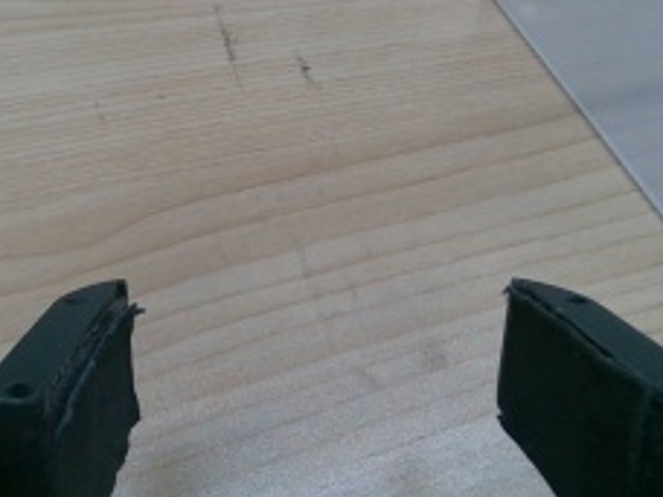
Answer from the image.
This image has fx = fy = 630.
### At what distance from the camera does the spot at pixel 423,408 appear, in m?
about 0.152 meters

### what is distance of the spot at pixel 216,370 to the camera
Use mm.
about 151 millimeters

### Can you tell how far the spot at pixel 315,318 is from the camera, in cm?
about 16.4 centimeters

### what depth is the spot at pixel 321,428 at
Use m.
about 0.146 meters

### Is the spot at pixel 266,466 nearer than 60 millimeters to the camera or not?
nope

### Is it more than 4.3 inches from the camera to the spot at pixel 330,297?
yep

